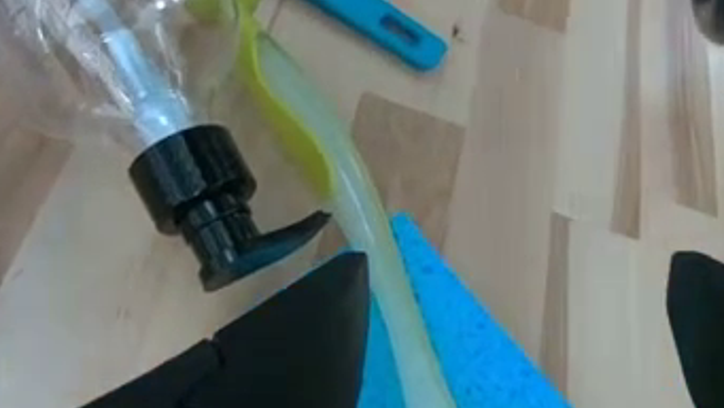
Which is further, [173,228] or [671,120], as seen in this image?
[671,120]

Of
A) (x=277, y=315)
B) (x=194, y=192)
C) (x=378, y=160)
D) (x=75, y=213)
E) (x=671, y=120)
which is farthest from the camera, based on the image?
(x=671, y=120)

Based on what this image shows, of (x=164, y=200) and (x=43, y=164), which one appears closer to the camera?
(x=164, y=200)

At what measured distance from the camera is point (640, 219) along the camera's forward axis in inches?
11.56

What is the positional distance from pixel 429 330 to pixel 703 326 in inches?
5.88

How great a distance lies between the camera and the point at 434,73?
0.298 metres

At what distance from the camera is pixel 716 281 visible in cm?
8.7

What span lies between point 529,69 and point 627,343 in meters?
0.131

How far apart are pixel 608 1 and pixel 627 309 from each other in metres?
0.172

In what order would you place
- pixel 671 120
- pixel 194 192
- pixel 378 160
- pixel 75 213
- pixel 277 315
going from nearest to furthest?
pixel 277 315, pixel 194 192, pixel 75 213, pixel 378 160, pixel 671 120

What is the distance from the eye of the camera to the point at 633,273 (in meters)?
0.280

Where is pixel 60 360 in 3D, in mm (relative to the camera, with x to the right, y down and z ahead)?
(-87, 45, 217)

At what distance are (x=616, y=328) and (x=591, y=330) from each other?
0.041 ft

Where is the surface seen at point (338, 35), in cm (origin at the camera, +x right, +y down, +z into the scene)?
(-0.9, -7.2, 29.3)

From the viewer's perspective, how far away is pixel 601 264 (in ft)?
0.915

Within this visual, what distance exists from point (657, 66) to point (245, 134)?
0.215 m

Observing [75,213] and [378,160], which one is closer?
[75,213]

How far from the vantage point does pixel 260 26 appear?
27.7cm

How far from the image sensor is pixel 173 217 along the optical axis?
0.191 meters

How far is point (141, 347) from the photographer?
22.4cm

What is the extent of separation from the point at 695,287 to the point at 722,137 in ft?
0.917

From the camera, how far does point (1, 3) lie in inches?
7.96

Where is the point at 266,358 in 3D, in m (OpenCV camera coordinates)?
(-0.009, 0.016, 0.073)
